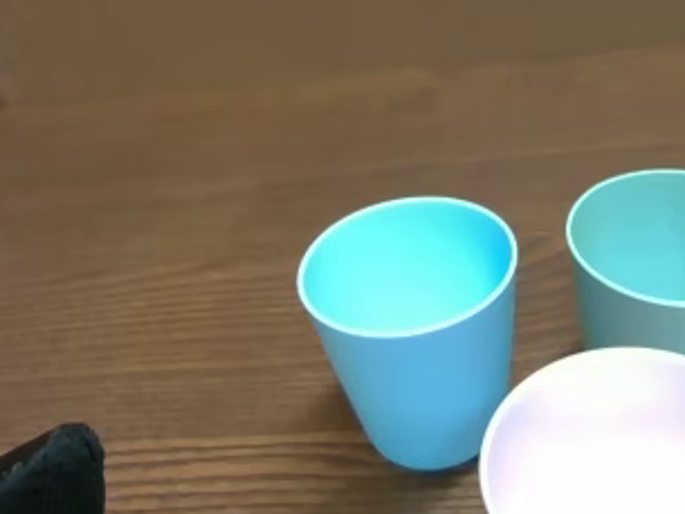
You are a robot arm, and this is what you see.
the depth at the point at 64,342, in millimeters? about 394 millimeters
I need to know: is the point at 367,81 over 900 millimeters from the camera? no
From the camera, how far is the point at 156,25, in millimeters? about 607 millimeters
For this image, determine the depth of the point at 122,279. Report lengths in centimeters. about 43.0 centimeters
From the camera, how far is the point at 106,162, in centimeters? about 55.3 centimeters
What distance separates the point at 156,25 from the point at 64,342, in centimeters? about 31.3 centimeters
